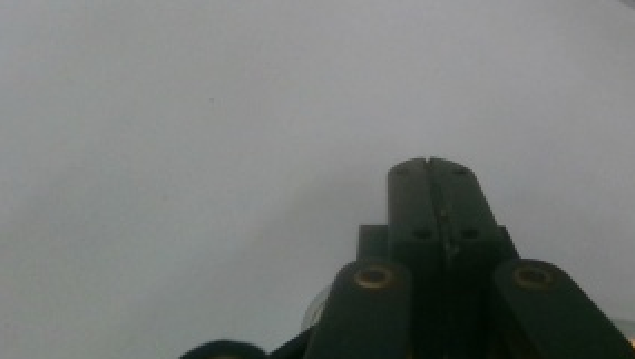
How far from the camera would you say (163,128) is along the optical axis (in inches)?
5.05

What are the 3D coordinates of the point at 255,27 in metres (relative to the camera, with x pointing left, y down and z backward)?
(0.017, -0.043, -0.140)

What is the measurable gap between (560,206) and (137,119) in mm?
111

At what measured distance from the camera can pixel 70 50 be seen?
13.7 cm

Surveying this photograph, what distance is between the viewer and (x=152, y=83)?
133mm

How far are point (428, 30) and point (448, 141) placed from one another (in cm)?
3.7

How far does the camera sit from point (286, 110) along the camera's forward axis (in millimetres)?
130

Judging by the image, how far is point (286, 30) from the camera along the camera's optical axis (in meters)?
0.140

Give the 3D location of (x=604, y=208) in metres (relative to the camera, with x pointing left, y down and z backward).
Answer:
(-0.075, 0.008, -0.117)

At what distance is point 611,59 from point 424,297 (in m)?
0.110

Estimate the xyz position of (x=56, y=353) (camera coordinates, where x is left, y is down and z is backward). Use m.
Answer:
(0.053, 0.036, -0.108)

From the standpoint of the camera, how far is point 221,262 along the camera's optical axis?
0.115 meters

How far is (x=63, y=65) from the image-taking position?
0.135 meters

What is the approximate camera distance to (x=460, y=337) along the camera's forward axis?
7.2 cm

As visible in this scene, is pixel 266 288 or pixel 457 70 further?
pixel 457 70

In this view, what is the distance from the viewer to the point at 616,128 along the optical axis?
0.126 m

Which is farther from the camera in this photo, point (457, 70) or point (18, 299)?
point (457, 70)

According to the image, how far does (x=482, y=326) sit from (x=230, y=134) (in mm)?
80

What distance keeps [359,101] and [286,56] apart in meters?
0.025

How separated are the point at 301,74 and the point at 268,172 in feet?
0.099

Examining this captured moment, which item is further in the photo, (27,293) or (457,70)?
(457,70)
